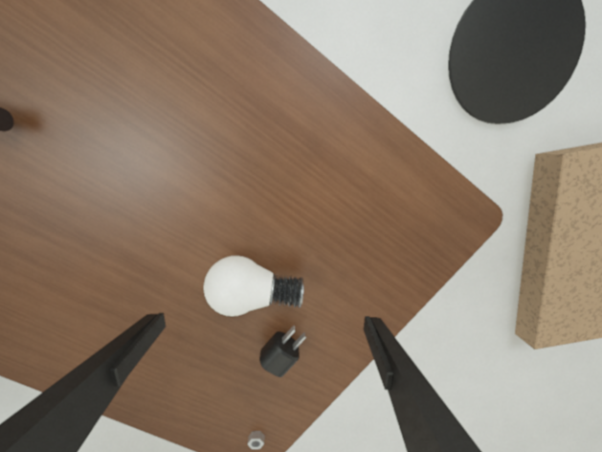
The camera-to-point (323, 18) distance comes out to 6.7 in.
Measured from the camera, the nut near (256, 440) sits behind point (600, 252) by 2.6 in.
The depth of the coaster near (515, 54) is 7.1 in.
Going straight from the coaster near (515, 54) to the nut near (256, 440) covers 17.0 in.
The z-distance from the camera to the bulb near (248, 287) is 7.2 in.
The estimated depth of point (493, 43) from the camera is 7.0 in.
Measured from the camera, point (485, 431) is 12.0 in away.
